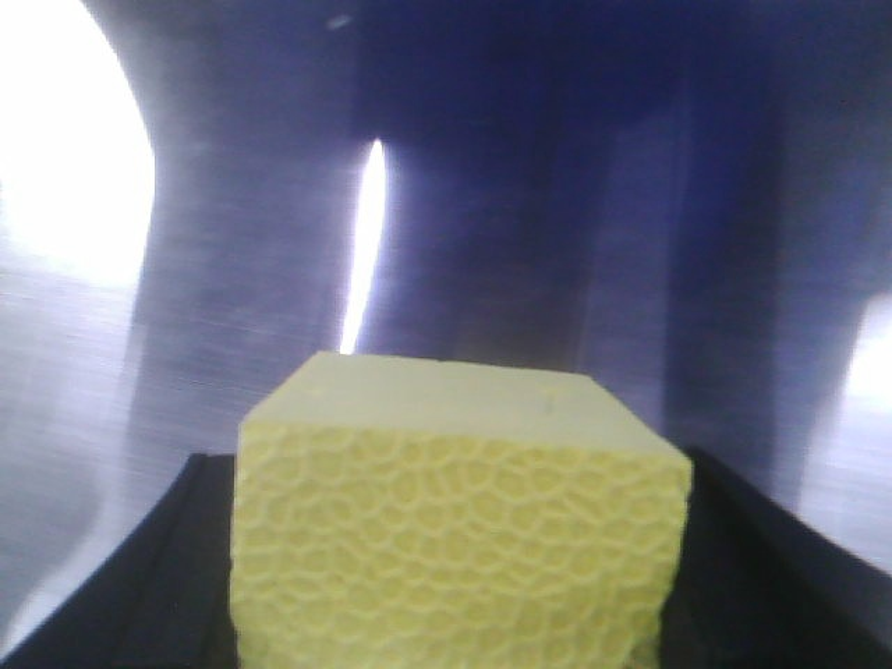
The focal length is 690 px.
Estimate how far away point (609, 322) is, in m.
0.224
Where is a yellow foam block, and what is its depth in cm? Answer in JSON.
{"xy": [438, 514], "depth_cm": 8.4}
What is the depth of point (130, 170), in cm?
23.6
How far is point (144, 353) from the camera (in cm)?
23.8
